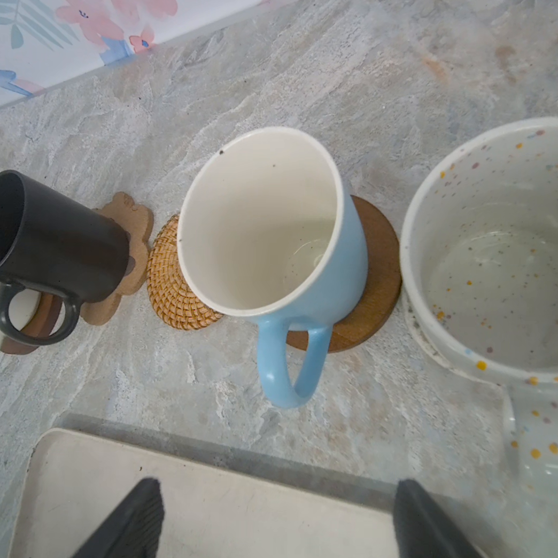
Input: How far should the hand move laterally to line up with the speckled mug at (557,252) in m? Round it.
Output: 0.15 to the right
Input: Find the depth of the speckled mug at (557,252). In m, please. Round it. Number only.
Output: 0.19
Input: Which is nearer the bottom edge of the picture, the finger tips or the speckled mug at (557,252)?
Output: the finger tips
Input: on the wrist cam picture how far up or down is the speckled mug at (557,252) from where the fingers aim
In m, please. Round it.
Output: 0.02 up
